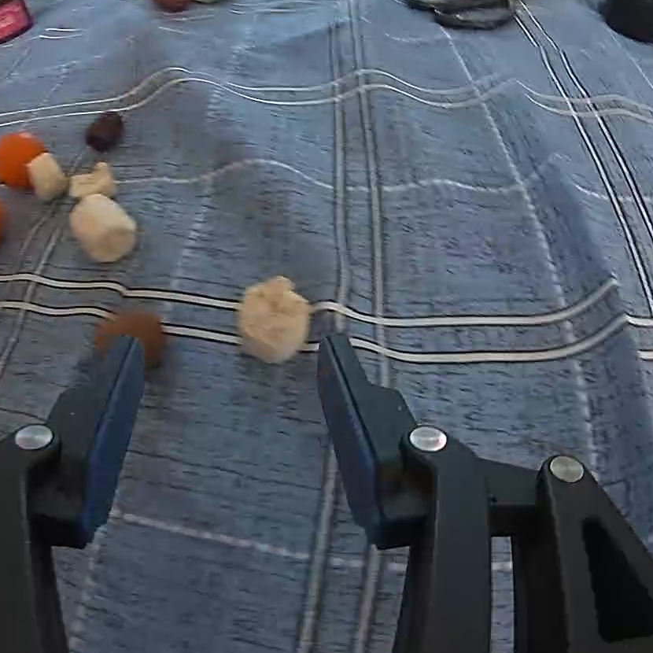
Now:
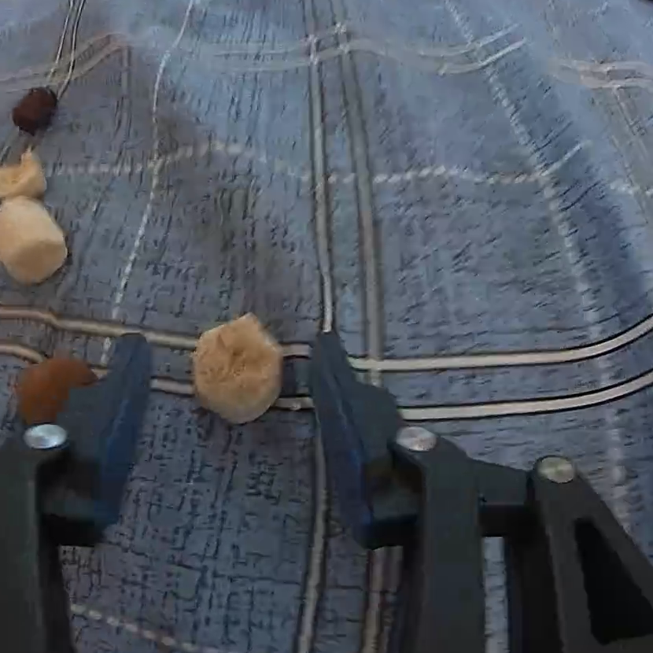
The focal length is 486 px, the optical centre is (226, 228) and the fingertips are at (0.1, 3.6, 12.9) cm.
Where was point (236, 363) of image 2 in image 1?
[274, 310]
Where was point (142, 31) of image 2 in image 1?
[195, 71]
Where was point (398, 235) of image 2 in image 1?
[401, 230]
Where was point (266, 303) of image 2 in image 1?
[296, 276]
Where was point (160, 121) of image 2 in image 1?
[211, 143]
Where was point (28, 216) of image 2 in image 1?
[108, 208]
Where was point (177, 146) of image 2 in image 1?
[226, 162]
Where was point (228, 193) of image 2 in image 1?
[268, 196]
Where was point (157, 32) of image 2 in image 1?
[208, 72]
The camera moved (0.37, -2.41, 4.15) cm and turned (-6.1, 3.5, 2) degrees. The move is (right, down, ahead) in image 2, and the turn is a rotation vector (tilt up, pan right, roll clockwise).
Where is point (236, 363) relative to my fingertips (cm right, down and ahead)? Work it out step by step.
In image 1: (274, 310)
Lens distortion: small
With the camera's turn undone = (274, 310) rotated by (6.1, -3.5, -2) degrees = (246, 256)
Parallax in y = 256 - 363 = -107 px
Pixels from centre = 256 - 228 = 28 px
Depth = (focal length · move down - pixels from centre · move ahead) / parallax = (486 · (-2.41) - 28 · 4.15) / (-107) = (-1171.26 - 116.2) / (-107) = -1287.46 / (-107) = 12.0 cm
Right of the camera = (x - centre x) · depth / focal length = (236 - 226) · 12.0 / 486 = 0.2 cm
Down from the camera = (y - centre y) · depth / focal length = (363 - 228) · 12.0 / 486 = 3.3 cm
Offset = (right, down, depth) - fingertips = (0.2, 3.3, 12.0) - (0.1, 3.6, 12.9) = (0.1, -0.3, -0.9) cm
Between the fingers? yes
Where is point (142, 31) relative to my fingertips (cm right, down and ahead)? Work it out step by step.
In image 1: (195, 71)
Lens distortion: too large to triangulate
Depth ≈ 23.0 cm
Right of the camera ≈ -4.3 cm
Down from the camera ≈ -10.0 cm
Offset = (right, down, depth) - fingertips = (-4.3, -10.0, 23.0) - (0.1, 3.6, 12.9) = (-4.4, -13.6, 10.1) cm
Between the fingers? no
